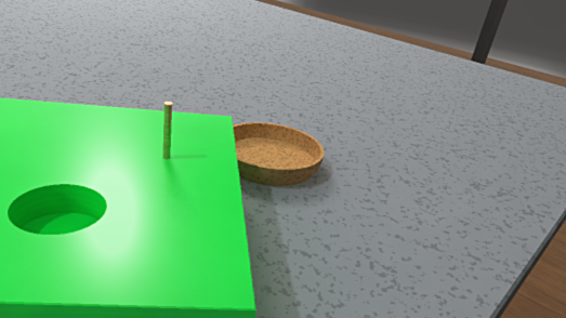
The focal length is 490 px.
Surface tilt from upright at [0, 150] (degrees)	90
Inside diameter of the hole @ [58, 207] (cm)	4.1
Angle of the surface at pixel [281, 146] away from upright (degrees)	88
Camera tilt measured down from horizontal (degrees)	26
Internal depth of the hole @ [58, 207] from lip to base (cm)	1.7
